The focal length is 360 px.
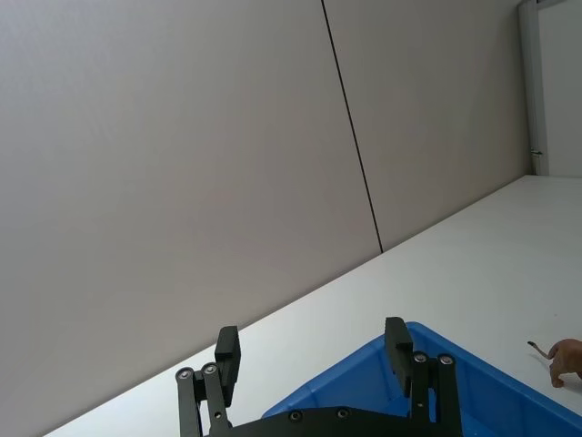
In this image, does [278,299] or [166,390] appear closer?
[166,390]

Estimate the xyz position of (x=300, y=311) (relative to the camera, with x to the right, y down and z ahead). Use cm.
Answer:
(1.2, 15.0, 54.5)

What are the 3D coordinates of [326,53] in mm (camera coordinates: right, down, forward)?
(51, -242, 542)

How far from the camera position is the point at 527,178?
0.764m

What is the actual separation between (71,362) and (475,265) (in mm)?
566

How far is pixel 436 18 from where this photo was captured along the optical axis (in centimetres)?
60.7

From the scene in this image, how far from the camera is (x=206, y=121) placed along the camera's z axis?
1.566ft

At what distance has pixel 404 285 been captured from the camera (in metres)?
0.541

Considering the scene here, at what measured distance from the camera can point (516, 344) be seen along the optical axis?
377 mm

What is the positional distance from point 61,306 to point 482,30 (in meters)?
0.800

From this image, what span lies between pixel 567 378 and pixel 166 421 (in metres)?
0.415

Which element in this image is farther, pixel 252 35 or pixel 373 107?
pixel 373 107

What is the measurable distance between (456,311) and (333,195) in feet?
0.815

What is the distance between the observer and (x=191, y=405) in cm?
13.9

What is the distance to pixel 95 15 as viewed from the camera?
0.407 metres

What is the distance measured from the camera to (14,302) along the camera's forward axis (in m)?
0.397

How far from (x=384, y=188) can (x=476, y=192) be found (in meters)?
0.241

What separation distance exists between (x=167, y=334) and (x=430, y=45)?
0.625m

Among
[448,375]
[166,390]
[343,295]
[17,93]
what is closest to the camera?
[448,375]

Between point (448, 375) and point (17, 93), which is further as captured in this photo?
point (17, 93)

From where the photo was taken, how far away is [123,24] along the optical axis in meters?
0.420

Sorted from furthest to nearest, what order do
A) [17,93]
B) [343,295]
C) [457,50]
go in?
[457,50] > [343,295] > [17,93]

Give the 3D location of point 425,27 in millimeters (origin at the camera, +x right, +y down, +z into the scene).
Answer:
(225, -314, 602)
